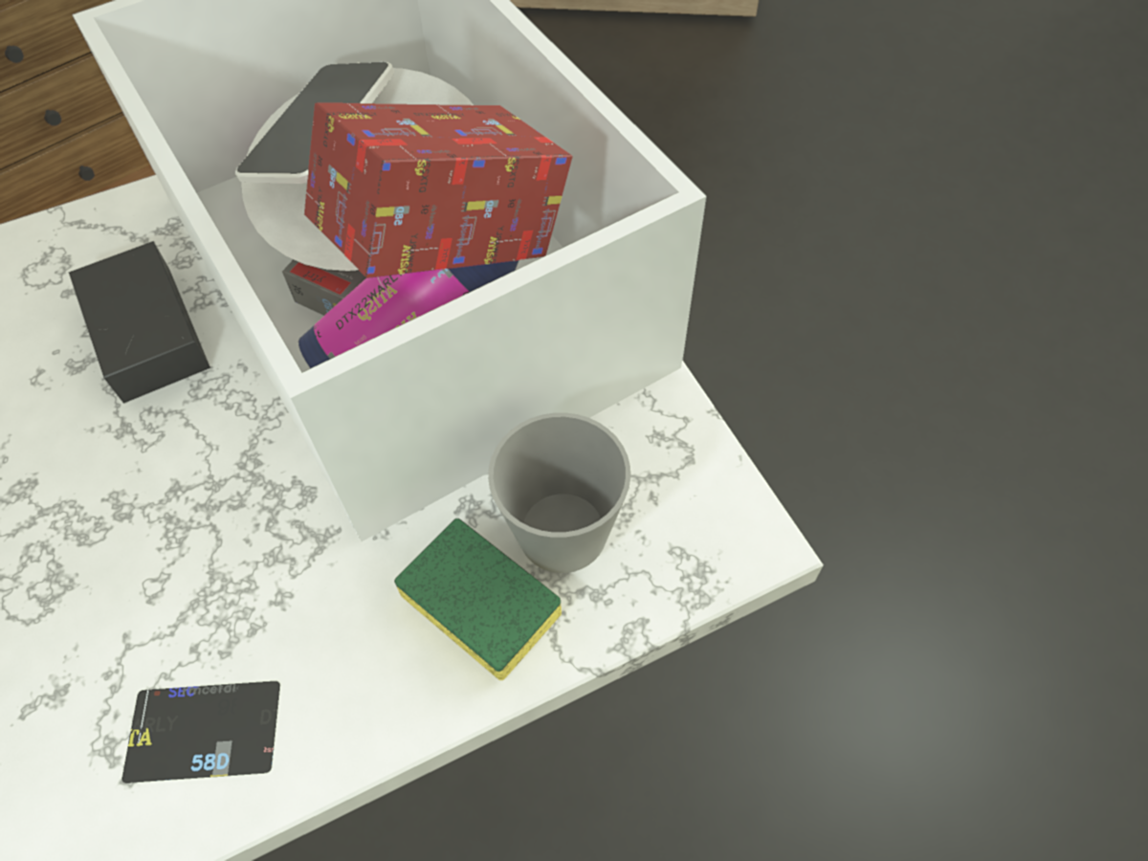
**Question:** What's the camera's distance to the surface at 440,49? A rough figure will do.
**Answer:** approx. 0.77 metres

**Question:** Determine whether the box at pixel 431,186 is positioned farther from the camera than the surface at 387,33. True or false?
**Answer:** false

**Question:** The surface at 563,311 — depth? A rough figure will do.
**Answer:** approx. 0.54 metres

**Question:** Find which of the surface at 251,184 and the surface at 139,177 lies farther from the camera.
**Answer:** the surface at 139,177

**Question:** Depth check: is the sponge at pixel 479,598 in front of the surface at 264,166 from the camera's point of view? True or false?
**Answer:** true

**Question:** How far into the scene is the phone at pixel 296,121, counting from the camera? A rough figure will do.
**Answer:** approx. 0.68 metres

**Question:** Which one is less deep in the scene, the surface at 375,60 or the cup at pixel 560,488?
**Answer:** the cup at pixel 560,488

